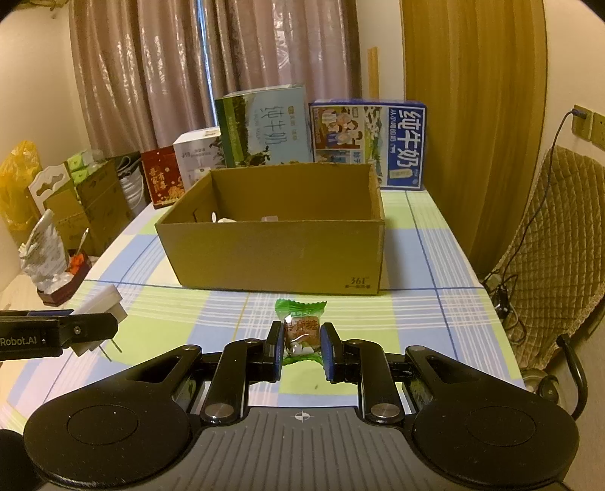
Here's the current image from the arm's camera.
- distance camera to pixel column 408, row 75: 586 mm
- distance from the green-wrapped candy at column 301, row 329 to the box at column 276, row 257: 272 mm
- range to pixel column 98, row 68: 1163 mm
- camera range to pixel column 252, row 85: 1305 mm
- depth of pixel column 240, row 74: 1277 mm
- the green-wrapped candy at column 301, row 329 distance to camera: 128 mm
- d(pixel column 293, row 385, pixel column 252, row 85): 1505 mm
